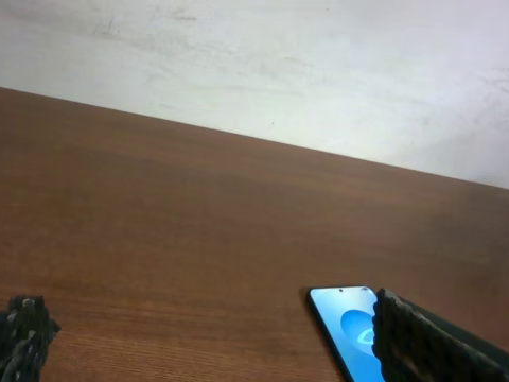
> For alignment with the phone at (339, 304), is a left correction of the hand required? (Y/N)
N
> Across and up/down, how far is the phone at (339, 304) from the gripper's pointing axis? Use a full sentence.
To line the gripper up with the phone at (339, 304) in its own frame, it should move 118 mm to the right and 166 mm down.
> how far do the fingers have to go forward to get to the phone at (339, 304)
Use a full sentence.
The remaining forward travel before the fingers are even with the phone at (339, 304) is 175 mm.
